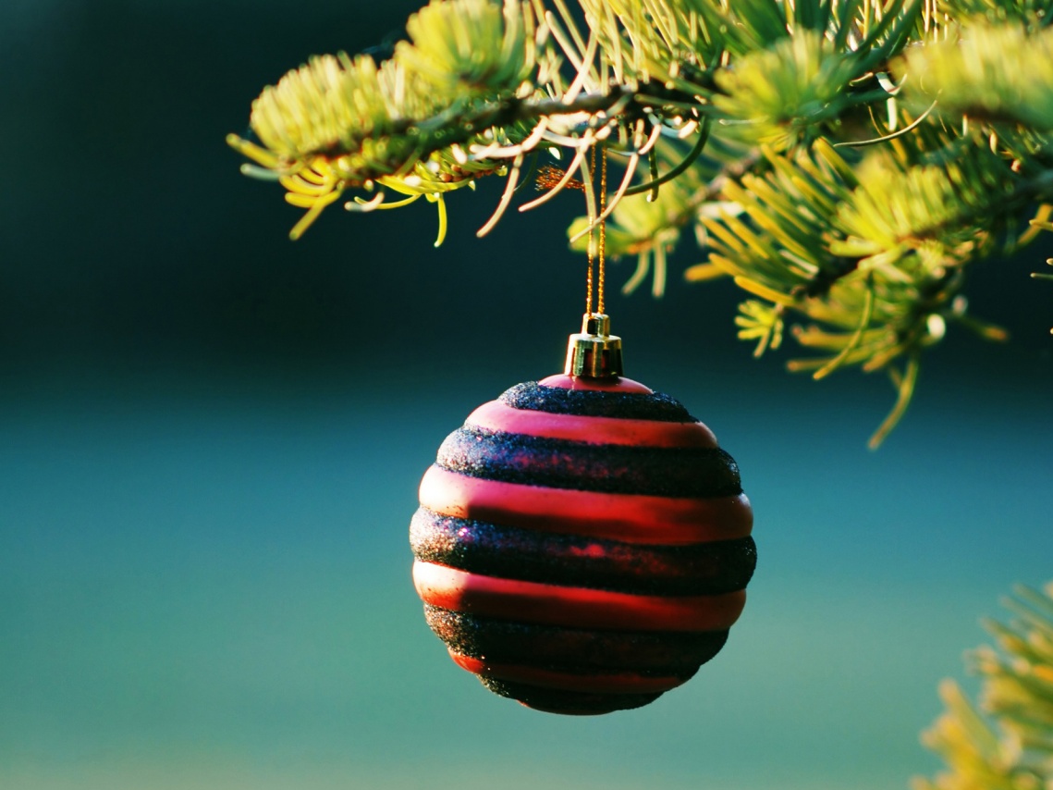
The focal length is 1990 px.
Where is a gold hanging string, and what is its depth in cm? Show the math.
Position in the image: (590, 236)
Edge pixels: (590, 314), (593, 147)
Size in pixels = sqrt((593 - 590)^2 + (314 - 147)^2) = 167 px
True size: about 3.1 cm
Depth = focal length * true size / size in pixels = 1990 * 3.1 / 167 = 36.9 cm
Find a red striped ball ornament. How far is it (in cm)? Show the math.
Position in the image: (581, 539)
Edge pixels: (574, 713), (595, 315)
Size in pixels = sqrt((595 - 574)^2 + (713 - 315)^2) = 399 px
True size: about 6.8 cm
Depth = focal length * true size / size in pixels = 1990 * 6.8 / 399 = 33.9 cm
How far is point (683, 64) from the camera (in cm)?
29.7
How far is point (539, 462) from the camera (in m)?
0.338
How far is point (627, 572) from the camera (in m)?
0.332
